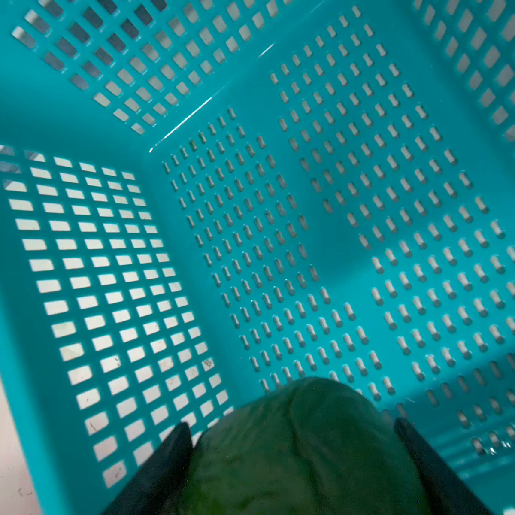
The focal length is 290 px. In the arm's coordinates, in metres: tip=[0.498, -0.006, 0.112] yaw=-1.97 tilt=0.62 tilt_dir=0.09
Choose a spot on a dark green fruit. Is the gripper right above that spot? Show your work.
Dark green fruit: at (297, 445)
Where the gripper would land: (283, 434)
Gap right in the picture: about 0.011 m
Gap up in the picture: about 0.009 m (measured in the arm's xy plane; from this camera angle, the point appears below the landing spot)
Picture right, in the arm's axes = (cos(yaw), sin(yaw)) = (cos(-1.97), sin(-1.97)) = (-0.389, -0.921)
Picture up, in the arm's axes = (-sin(yaw), cos(yaw)) = (0.921, -0.389)
Move = gap right * picture right + gap up * picture up = 0.011 * (-0.389, -0.921) + 0.009 * (0.921, -0.389) = (0.004, -0.014) m
Goal = tip + move = (0.498, -0.006) + (0.004, -0.014) = (0.502, -0.020) m
Length of the move = sqrt(0.004^2 + (-0.014)^2) = 0.015 m
Lined up (within 0.02 m)? 0.015 < 0.02, so yes
